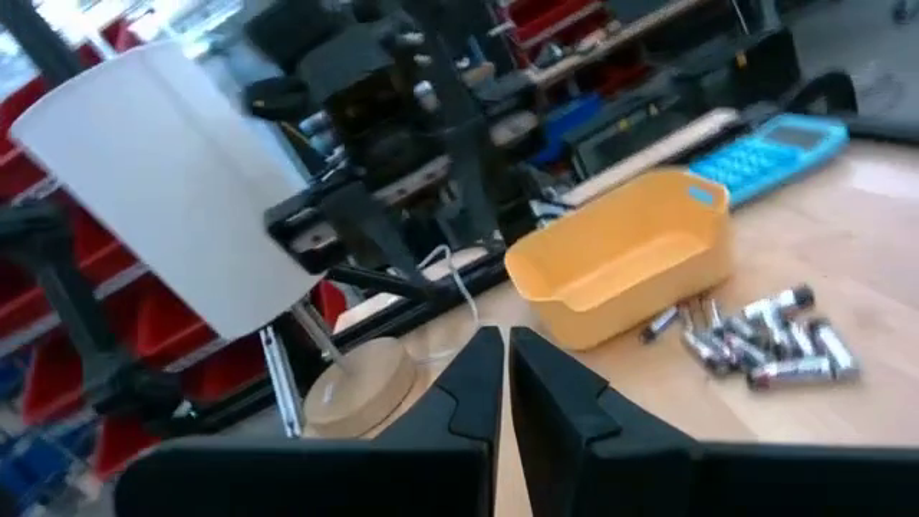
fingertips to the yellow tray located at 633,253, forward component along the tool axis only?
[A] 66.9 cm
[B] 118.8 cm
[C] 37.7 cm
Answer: [C] 37.7 cm
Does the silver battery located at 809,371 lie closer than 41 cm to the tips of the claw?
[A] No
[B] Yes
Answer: [B] Yes
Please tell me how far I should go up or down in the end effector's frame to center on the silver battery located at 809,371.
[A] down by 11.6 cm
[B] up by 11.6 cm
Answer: [A] down by 11.6 cm
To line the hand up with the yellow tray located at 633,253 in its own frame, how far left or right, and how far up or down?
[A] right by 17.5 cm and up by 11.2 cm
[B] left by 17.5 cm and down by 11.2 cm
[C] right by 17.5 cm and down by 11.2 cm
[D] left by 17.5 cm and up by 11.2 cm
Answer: [C] right by 17.5 cm and down by 11.2 cm
